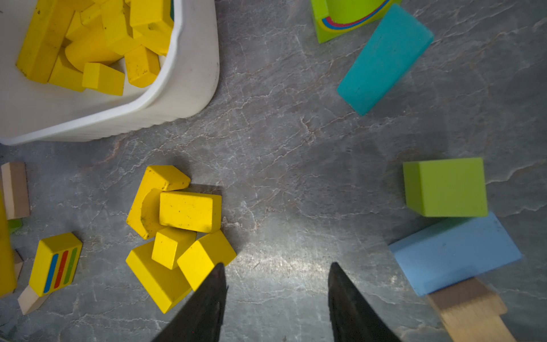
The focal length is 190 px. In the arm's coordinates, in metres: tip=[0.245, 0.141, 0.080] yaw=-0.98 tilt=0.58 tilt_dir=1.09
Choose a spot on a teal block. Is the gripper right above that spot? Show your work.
Teal block: pixel (385, 59)
Going straight down, the gripper lands at: (300, 234)
Error right in the image ≈ 0.059 m
Error up in the image ≈ 0.115 m
Image right, in the arm's axes = (cos(yaw), sin(yaw)) = (cos(-0.98), sin(-0.98)) = (0.557, -0.830)
Image up, in the arm's axes = (-sin(yaw), cos(yaw)) = (0.830, 0.557)
Move = error right × image right + error up × image up = 0.059 × (0.557, -0.830) + 0.115 × (0.830, 0.557) = (0.128, 0.015) m
Target = tip + move = (0.245, 0.141) + (0.128, 0.015) = (0.373, 0.156) m
Distance to move = √(0.128² + 0.015²) = 0.129 m
Lined up (within 0.02 m)? 0.129 ≥ 0.02, so no
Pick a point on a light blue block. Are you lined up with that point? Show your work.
Light blue block: pixel (456, 251)
Going straight down, the gripper lands at: (300, 234)
Error right in the image ≈ 0.099 m
Error up in the image ≈ 0.004 m
Image right, in the arm's axes = (cos(yaw), sin(yaw)) = (cos(-0.98), sin(-0.98)) = (0.557, -0.830)
Image up, in the arm's axes = (-sin(yaw), cos(yaw)) = (0.830, 0.557)
Move = error right × image right + error up × image up = 0.099 × (0.557, -0.830) + 0.004 × (0.830, 0.557) = (0.058, -0.080) m
Target = tip + move = (0.245, 0.141) + (0.058, -0.080) = (0.303, 0.061) m
Distance to move = √(0.058² + (-0.080)²) = 0.099 m
Lined up (within 0.02 m)? 0.099 ≥ 0.02, so no
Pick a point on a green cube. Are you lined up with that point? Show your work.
Green cube: pixel (446, 187)
Going straight down, the gripper lands at: (300, 234)
Error right in the image ≈ 0.088 m
Error up in the image ≈ 0.041 m
Image right, in the arm's axes = (cos(yaw), sin(yaw)) = (cos(-0.98), sin(-0.98)) = (0.557, -0.830)
Image up, in the arm's axes = (-sin(yaw), cos(yaw)) = (0.830, 0.557)
Move = error right × image right + error up × image up = 0.088 × (0.557, -0.830) + 0.041 × (0.830, 0.557) = (0.083, -0.050) m
Target = tip + move = (0.245, 0.141) + (0.083, -0.050) = (0.328, 0.091) m
Distance to move = √(0.083² + (-0.050)²) = 0.097 m
Lined up (within 0.02 m)? 0.097 ≥ 0.02, so no
